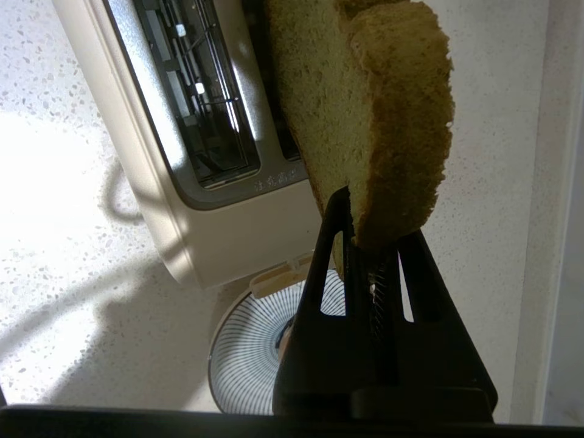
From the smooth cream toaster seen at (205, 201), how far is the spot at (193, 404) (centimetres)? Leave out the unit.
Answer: 28.6
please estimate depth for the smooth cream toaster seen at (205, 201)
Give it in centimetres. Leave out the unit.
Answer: 17.3
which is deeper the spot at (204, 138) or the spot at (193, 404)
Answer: spot at (193, 404)
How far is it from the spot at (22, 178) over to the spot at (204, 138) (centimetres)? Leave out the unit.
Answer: 19.6
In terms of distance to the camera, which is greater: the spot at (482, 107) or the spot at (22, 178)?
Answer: spot at (482, 107)
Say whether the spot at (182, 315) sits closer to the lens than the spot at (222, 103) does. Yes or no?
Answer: no
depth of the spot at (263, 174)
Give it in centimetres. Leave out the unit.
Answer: 17.9
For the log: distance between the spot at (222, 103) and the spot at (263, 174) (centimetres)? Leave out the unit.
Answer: 3.5
